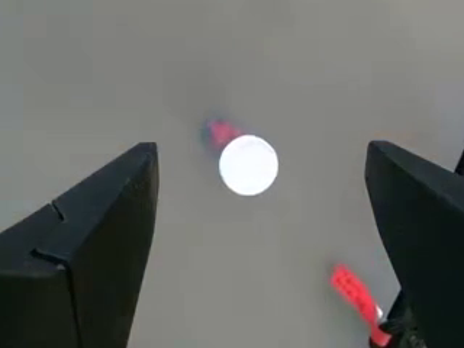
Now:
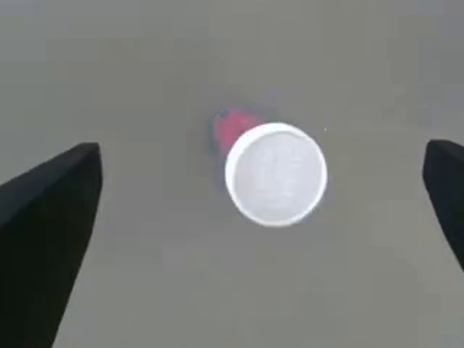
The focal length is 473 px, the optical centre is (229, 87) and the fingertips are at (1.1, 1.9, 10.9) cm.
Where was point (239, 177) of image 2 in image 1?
[226, 165]
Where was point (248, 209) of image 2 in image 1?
[230, 184]
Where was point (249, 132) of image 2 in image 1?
[236, 139]
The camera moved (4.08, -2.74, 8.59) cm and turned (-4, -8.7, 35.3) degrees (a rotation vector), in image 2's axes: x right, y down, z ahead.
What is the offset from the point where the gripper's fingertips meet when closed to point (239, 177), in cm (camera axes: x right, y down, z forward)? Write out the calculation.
In image 1: (226, 165)
Lens distortion: small
Corrected for the turn = (226, 165) rotated by (4, 8.7, -35.3) degrees = (330, 100)
Parallax in x = 330 − 239 = 91 px
Pixels from centre = 330 − 229 = 101 px
Depth = (focal length × move right − pixels from centre × move ahead) ÷ parallax = (473 × 4.08 − 101 × 8.59) ÷ 91 = (1929.84 − 867.59) ÷ 91 = 1062.25 ÷ 91 = 11.7 cm
Right of the camera = (x − centre x) × depth ÷ focal length = (239 − 229) × 11.7 ÷ 473 = 0.2 cm
Down from the camera = (y − centre y) × depth ÷ focal length = (177 − 87) × 11.7 ÷ 473 = 2.2 cm
From the fingertips = (right, down, depth) − fingertips = (0.2, 2.2, 11.7) − (1.1, 1.9, 10.9) = (-0.9, 0.3, 0.8) cm
Between the fingers? maybe
